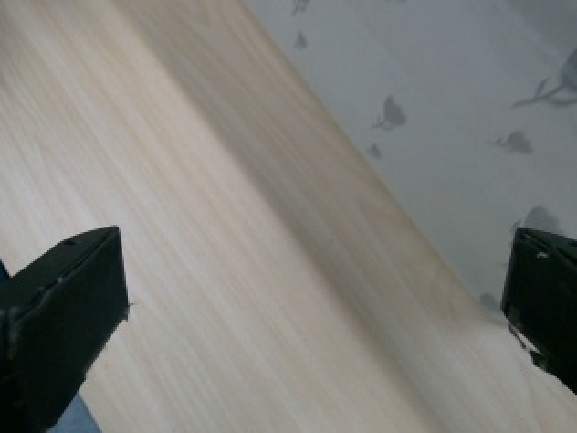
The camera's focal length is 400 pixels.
Report the depth value at the point at (263, 232). Measure in mm.
Answer: Around 296mm
Tell me how far it is between the point at (229, 380) and the point at (503, 95). Measure in mm.
Answer: Around 233mm
From this vantage point, how far off is the point at (294, 256)? Measure in mm.
Answer: Around 293mm
In three-dimensional space, how far apart are the point at (541, 28) and the point at (117, 417)? Measure in mm.
Answer: Around 309mm
How far into the scene is the point at (541, 28), counting from the camera? Measure in mm.
Answer: Around 133mm
